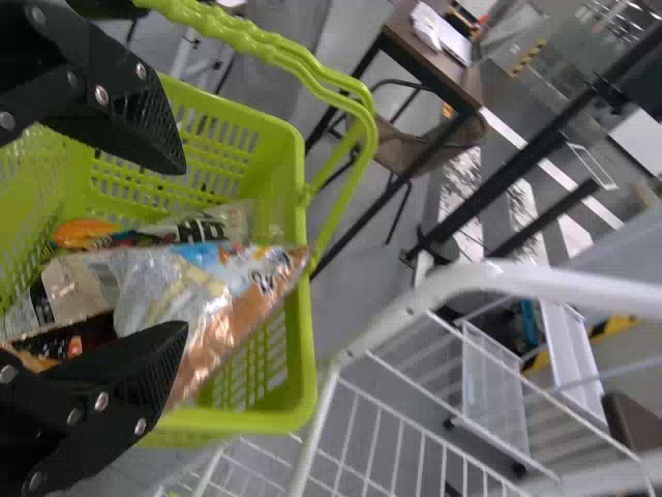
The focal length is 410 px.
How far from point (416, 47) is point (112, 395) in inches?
46.71

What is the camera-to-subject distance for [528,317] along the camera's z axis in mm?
2256

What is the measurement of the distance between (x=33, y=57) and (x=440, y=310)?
2115 mm

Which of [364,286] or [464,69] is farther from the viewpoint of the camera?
[364,286]

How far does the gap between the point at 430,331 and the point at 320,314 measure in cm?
61.8

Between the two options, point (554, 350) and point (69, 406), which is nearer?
point (69, 406)

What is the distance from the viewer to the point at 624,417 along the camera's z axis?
3.133ft

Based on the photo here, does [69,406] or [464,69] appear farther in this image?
[464,69]

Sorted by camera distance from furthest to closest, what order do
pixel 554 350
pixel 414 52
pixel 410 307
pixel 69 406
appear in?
pixel 554 350
pixel 414 52
pixel 410 307
pixel 69 406

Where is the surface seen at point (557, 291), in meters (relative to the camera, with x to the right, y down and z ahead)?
(0.135, 0.028, 0.246)

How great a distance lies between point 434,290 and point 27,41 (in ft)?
0.781

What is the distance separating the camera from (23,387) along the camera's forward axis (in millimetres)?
91

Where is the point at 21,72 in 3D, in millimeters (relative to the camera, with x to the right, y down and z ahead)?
(-74, -41, 95)

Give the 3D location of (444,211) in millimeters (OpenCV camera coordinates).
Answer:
(735, -233, 2763)

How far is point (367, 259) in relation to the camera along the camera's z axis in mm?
2051

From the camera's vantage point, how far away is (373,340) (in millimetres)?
318

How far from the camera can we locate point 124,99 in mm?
122

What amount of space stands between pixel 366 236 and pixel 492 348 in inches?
32.65

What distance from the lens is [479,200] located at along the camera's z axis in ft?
6.655

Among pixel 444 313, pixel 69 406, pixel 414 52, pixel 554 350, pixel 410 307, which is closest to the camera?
pixel 69 406

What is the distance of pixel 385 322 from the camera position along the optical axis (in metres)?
0.305

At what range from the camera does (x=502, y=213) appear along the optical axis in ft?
10.819

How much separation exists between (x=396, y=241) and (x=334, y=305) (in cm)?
68.6
